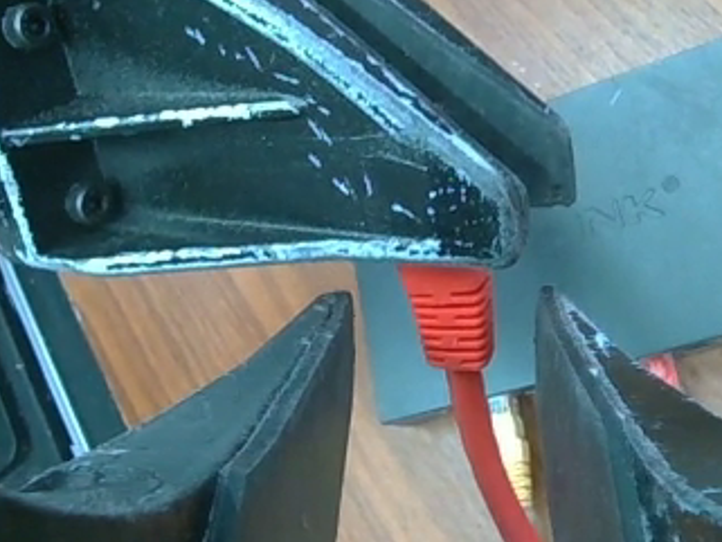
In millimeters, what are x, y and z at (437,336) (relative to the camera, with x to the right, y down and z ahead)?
(13, 11, 149)

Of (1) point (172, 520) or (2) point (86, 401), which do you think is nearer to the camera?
(1) point (172, 520)

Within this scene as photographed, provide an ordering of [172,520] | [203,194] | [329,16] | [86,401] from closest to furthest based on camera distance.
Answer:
1. [172,520]
2. [329,16]
3. [203,194]
4. [86,401]

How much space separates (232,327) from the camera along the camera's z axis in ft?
1.302

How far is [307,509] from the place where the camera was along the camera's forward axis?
0.107m

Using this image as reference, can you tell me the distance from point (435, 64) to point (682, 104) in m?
0.193

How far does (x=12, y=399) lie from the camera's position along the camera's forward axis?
17.42 inches

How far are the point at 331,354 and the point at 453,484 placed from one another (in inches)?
8.88

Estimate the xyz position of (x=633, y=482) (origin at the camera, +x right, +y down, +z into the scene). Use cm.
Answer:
(2.2, 1.7, 7.2)

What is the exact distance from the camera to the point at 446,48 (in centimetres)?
12.8

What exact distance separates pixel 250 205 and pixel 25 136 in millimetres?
35

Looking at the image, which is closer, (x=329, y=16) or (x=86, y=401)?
(x=329, y=16)

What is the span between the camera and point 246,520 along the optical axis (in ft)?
0.251

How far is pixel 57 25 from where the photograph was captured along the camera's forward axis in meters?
0.138

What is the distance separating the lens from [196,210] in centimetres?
14.3

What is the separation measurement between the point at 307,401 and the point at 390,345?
226 millimetres

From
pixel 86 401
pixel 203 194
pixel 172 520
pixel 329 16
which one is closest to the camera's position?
pixel 172 520

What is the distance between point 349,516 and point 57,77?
0.251m

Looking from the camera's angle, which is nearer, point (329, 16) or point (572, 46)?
point (329, 16)

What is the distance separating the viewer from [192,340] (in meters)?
0.406

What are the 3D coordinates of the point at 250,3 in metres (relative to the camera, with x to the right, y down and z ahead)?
(-0.014, -0.035, 0.116)

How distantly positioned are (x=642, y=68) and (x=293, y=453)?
0.813ft

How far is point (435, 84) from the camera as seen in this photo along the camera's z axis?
129 mm
